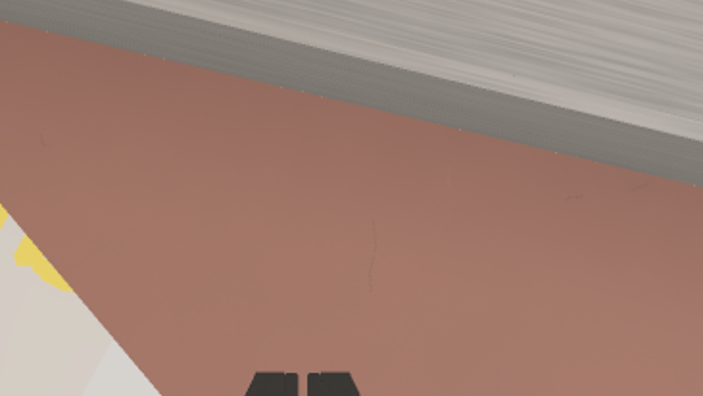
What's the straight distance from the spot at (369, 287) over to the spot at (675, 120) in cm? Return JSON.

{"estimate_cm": 8.7}

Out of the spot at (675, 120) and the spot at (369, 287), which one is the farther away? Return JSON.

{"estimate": "spot at (369, 287)"}

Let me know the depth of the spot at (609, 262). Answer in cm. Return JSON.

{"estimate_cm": 28.0}

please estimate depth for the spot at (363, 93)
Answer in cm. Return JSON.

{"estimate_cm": 24.6}

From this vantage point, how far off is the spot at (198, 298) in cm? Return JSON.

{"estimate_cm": 26.1}

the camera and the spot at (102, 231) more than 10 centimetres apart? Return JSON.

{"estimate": true}

